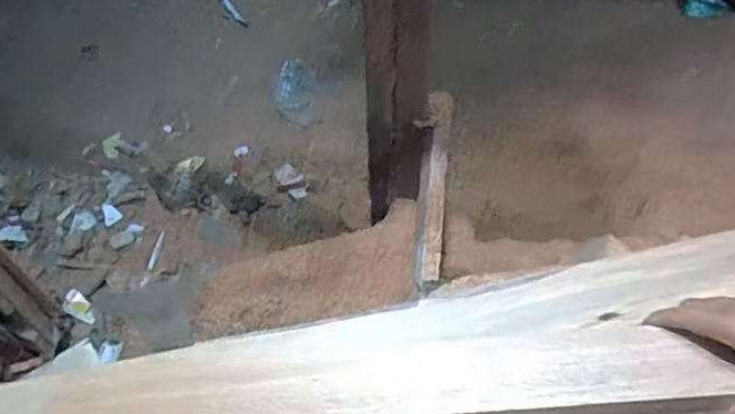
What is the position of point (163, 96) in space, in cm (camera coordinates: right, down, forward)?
(-70.0, -37.7, 219.6)

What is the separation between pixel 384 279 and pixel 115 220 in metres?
0.843

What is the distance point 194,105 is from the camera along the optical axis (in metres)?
2.164

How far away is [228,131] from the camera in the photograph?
2.126m

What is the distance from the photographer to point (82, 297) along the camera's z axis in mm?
1592

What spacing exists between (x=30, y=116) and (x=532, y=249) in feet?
5.251

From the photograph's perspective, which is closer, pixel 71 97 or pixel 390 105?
pixel 390 105

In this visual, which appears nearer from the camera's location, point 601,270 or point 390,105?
point 601,270

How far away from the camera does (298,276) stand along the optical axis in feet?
4.411

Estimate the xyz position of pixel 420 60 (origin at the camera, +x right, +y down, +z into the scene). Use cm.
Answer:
(17.1, -48.0, 211.4)

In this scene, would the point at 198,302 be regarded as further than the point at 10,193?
No

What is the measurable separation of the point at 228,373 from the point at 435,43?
169.5 centimetres

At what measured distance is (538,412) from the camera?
524 millimetres

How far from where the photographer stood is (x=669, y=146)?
2014 millimetres

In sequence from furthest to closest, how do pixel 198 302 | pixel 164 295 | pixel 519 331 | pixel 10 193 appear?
pixel 10 193, pixel 164 295, pixel 198 302, pixel 519 331

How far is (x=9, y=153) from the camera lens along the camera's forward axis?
2.010m

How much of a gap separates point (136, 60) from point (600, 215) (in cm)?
162.3

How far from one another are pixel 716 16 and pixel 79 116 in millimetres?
2243

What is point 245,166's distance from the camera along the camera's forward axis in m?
1.974

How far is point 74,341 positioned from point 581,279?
50.00 inches

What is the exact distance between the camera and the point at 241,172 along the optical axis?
6.417 ft

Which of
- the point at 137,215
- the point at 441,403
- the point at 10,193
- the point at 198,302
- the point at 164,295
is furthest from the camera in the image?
the point at 10,193

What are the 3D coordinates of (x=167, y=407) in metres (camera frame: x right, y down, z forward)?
(-0.177, 0.177, 0.566)
